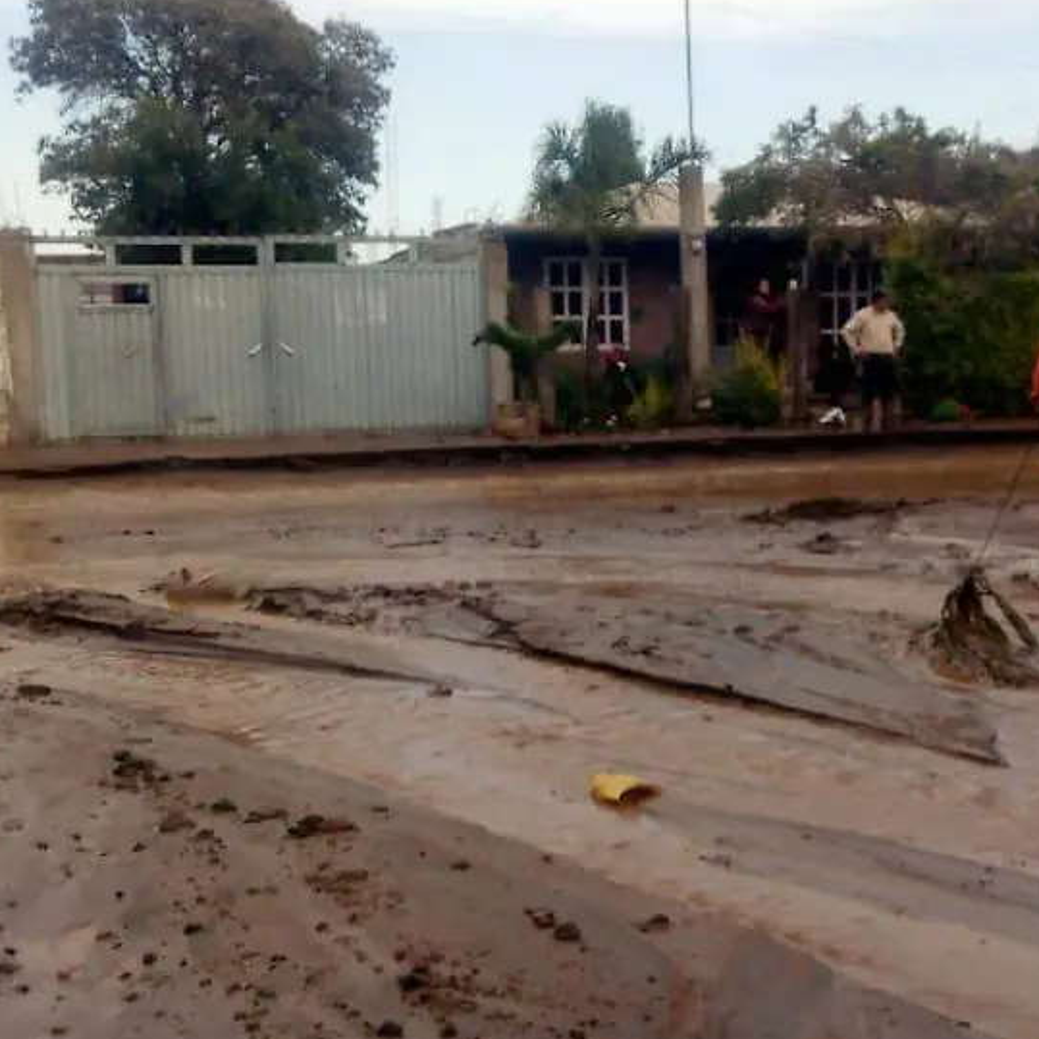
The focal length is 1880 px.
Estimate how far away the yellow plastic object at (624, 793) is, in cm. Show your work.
Endpoints: (589, 790), (658, 790)
Real size ~ 24.5 cm
Size in the image = 658 - 589 = 69 px
Distance = focal length * real size / size in the image = 1880 * 24.5 / 69 = 667.5 cm
